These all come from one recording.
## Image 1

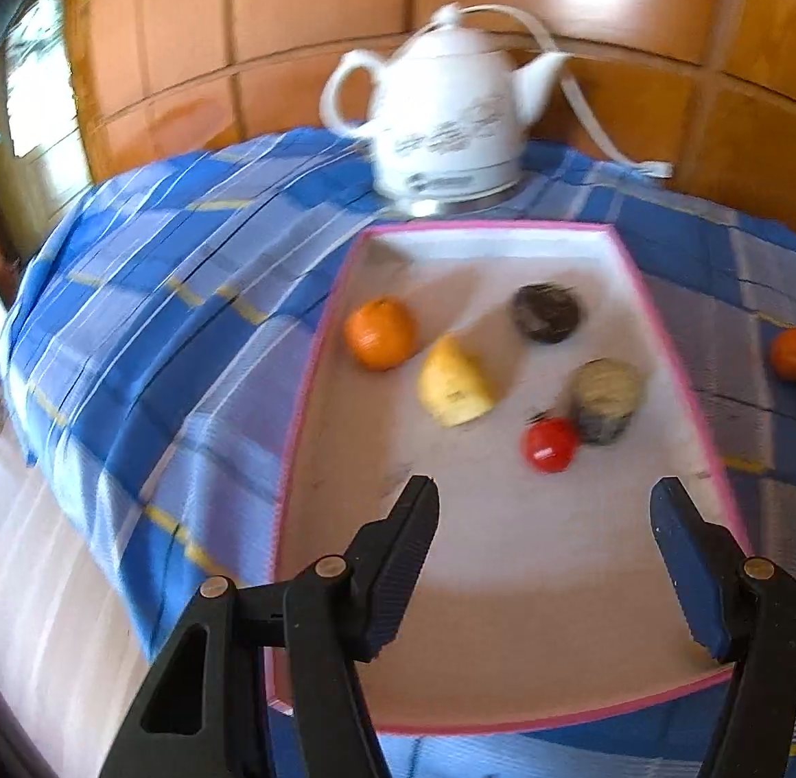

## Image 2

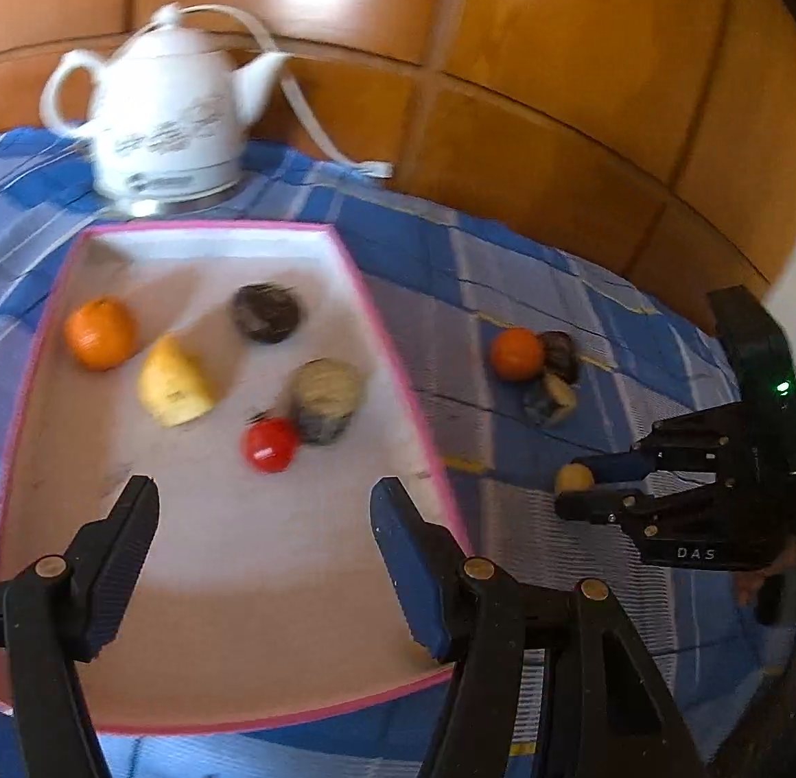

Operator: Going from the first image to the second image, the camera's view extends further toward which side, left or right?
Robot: right
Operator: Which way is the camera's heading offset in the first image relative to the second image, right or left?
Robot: left
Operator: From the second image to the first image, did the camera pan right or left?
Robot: left
